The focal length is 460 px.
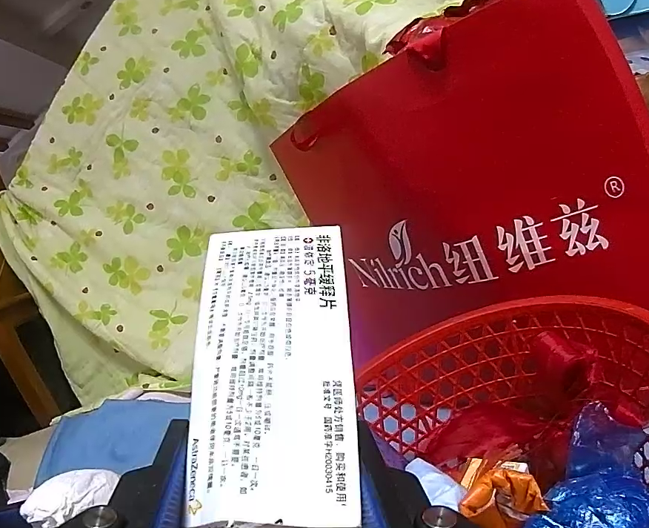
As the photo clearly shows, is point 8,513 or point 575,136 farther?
point 575,136

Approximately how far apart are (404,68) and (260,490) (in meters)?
0.271

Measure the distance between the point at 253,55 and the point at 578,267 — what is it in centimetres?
87.4

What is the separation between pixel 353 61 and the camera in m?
0.735

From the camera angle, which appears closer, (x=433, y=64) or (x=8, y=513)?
(x=8, y=513)

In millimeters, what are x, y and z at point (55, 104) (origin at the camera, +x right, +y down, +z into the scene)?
(-838, -538, 1215)

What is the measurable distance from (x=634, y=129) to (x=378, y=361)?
0.764ft

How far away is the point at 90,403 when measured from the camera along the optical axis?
123.4cm

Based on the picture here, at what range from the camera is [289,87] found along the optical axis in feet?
2.901

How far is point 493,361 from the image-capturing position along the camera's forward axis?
1.008ft

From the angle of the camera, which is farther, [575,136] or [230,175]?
[230,175]

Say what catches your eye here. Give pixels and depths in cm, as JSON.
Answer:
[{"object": "white medicine box", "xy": [273, 372], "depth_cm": 11.8}]

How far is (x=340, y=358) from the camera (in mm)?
121

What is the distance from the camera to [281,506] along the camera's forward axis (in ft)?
0.306

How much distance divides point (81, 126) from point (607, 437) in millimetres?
1435

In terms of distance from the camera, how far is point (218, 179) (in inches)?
46.88

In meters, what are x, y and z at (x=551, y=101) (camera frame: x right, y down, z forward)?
(0.143, -0.103, 0.246)

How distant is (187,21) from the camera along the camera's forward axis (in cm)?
116.6
